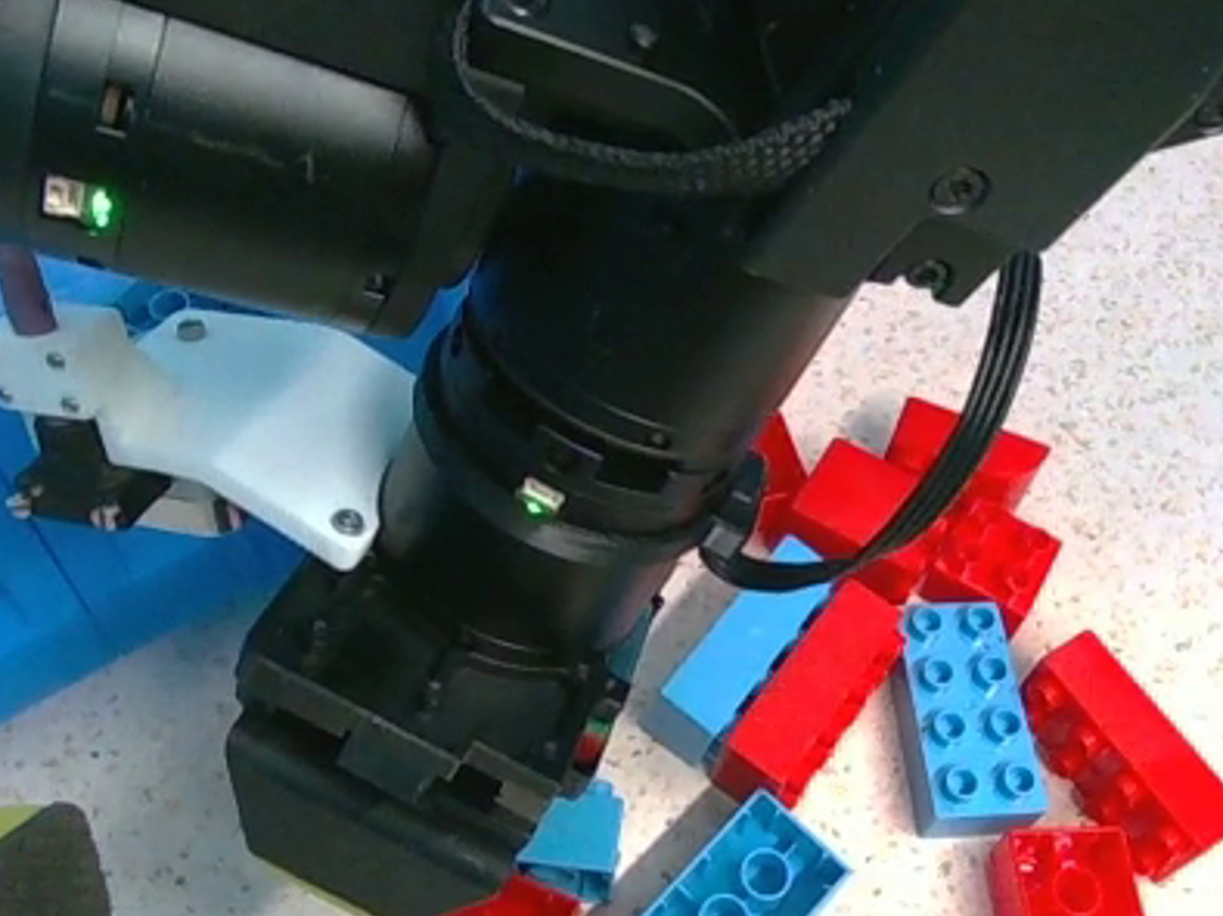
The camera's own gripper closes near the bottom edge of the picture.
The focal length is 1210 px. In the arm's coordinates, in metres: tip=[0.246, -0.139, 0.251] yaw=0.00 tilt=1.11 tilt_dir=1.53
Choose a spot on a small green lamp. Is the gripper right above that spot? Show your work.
Small green lamp: pixel (100, 206)
Where the gripper would land: below the picture
Offset right in the picture ≈ -0.070 m
Offset up in the picture ≈ 0.082 m
Picture right, in the arm's axes = (cos(yaw), sin(yaw)) = (cos(0.00), sin(0.00)) = (1.000, 0.000)
Picture up, in the arm's axes = (-sin(yaw), cos(yaw)) = (0.000, 1.000)
Move = offset right × picture right + offset up × picture up = -0.070 × (1.000, 0.000) + 0.082 × (0.000, 1.000) = (-0.070, 0.082) m
Goal = tip + move = (0.246, -0.139) + (-0.070, 0.082) = (0.176, -0.057) m
Length of the move = √((-0.070)² + 0.082²) = 0.108 m
Lined up (within 0.02 m)? 0.108 ≥ 0.02, so no
